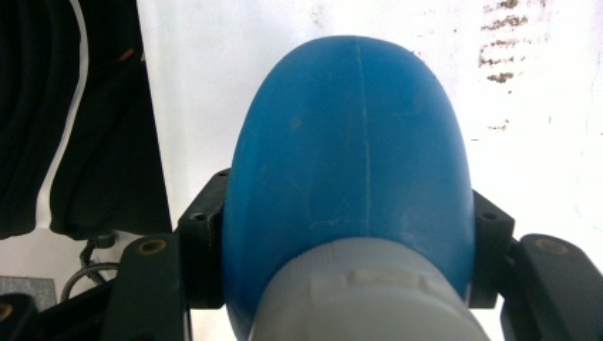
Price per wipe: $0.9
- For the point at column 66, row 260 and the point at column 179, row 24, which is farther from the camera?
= point at column 66, row 260
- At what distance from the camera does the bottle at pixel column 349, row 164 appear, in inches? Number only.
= 2.8
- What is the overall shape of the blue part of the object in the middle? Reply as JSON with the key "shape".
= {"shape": "rounded oval"}
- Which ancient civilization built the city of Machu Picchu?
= Machu Picchu was built by the Inca.
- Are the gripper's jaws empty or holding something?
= holding something
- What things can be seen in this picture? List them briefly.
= blue and pale grey rounded object, black gripper jaws, white surface, black fabric with a white stripe, dark cable
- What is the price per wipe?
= $0.9
